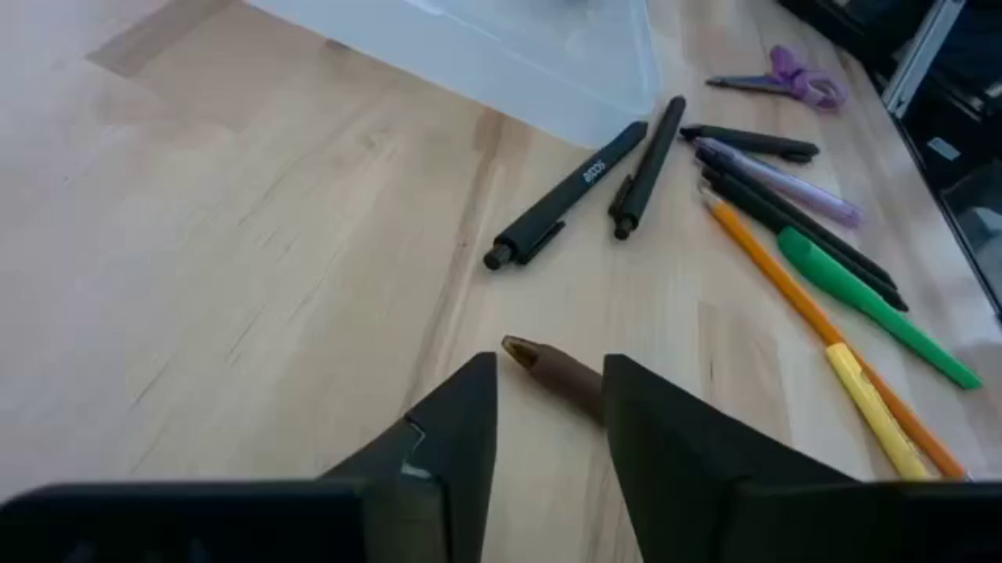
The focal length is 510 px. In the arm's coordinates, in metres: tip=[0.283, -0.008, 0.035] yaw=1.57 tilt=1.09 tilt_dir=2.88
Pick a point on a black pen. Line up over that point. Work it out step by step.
Black pen: at (534, 229)
Going straight down, the gripper lands at: (485, 434)
Gap right in the picture ≈ 0.010 m
Gap up in the picture ≈ 0.070 m
Picture right, in the arm's axes = (cos(yaw), sin(yaw)) = (cos(1.57), sin(1.57)) = (0.001, 1.000)
Picture up, in the arm's axes = (-sin(yaw), cos(yaw)) = (-1.000, 0.001)
Move = gap right × picture right + gap up × picture up = 0.010 × (0.001, 1.000) + 0.070 × (-1.000, 0.001) = (-0.070, 0.010) m
New position = tip + move = (0.283, -0.008) + (-0.070, 0.010) = (0.213, 0.002) m
Distance to move = √((-0.070)² + 0.010²) = 0.071 m
Already lined up (within 0.02 m)? 0.071 ≥ 0.02, so no
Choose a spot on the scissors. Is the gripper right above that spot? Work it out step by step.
Scissors: at (808, 85)
Going straight down, the gripper lands at: (485, 434)
Gap right in the picture ≈ 0.251 m
Gap up in the picture ≈ 0.318 m
Picture right, in the arm's axes = (cos(yaw), sin(yaw)) = (cos(1.57), sin(1.57)) = (0.001, 1.000)
Picture up, in the arm's axes = (-sin(yaw), cos(yaw)) = (-1.000, 0.001)
Move = gap right × picture right + gap up × picture up = 0.251 × (0.001, 1.000) + 0.318 × (-1.000, 0.001) = (-0.318, 0.251) m
New position = tip + move = (0.283, -0.008) + (-0.318, 0.251) = (-0.035, 0.243) m
Distance to move = √((-0.318)² + 0.251²) = 0.405 m
Lined up (within 0.02 m)? 0.405 ≥ 0.02, so no
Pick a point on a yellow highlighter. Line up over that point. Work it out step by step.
Yellow highlighter: at (893, 438)
Going straight down, the gripper lands at: (485, 434)
Gap right in the picture ≈ 0.182 m
Gap up in the picture ≈ 0.029 m
Picture right, in the arm's axes = (cos(yaw), sin(yaw)) = (cos(1.57), sin(1.57)) = (0.001, 1.000)
Picture up, in the arm's axes = (-sin(yaw), cos(yaw)) = (-1.000, 0.001)
Move = gap right × picture right + gap up × picture up = 0.182 × (0.001, 1.000) + 0.029 × (-1.000, 0.001) = (-0.029, 0.182) m
New position = tip + move = (0.283, -0.008) + (-0.029, 0.182) = (0.254, 0.174) m
Distance to move = √((-0.029)² + 0.182²) = 0.184 m
Already lined up (within 0.02 m)? 0.184 ≥ 0.02, so no
